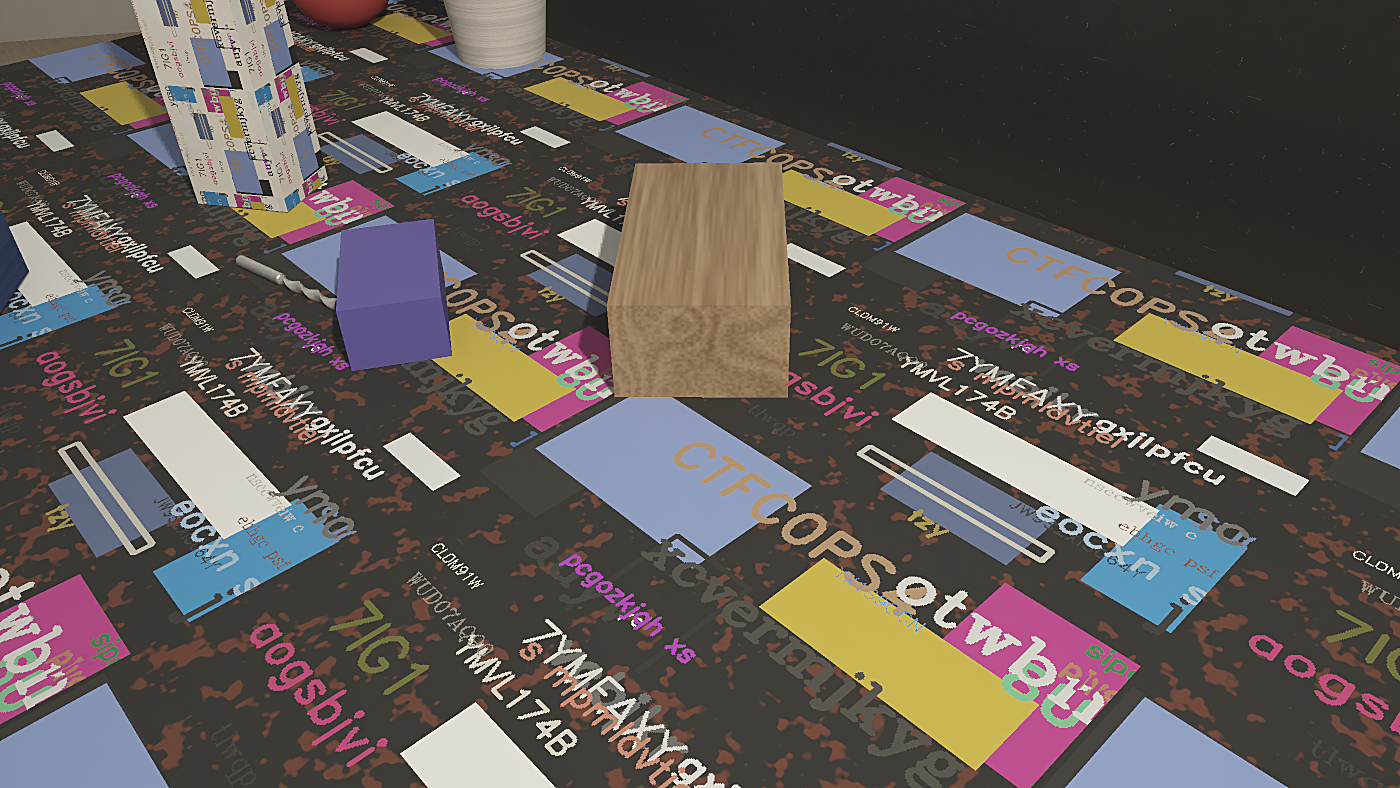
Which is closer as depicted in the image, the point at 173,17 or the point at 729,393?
the point at 729,393

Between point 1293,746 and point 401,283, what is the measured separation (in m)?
0.31

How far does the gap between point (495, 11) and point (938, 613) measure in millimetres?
472

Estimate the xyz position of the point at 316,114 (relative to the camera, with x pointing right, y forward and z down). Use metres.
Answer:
(-0.213, 0.587, -0.155)

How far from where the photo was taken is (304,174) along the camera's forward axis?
497 millimetres

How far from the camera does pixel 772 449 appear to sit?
1.125 feet

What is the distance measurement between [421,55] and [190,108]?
220 millimetres

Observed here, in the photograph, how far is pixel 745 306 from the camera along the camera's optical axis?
344 millimetres

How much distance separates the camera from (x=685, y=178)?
423 millimetres

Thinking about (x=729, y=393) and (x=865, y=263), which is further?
(x=865, y=263)

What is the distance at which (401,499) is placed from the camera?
32.7 cm

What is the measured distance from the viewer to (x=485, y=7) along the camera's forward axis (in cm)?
61.5

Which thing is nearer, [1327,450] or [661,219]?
[1327,450]

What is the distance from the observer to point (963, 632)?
28.0 centimetres

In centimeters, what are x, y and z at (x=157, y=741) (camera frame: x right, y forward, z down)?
(-13.2, 25.8, 8.5)

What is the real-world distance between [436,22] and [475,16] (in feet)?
0.37

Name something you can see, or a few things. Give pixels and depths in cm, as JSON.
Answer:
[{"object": "block", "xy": [702, 283], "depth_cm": 35.6}]

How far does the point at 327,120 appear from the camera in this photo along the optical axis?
0.58 m
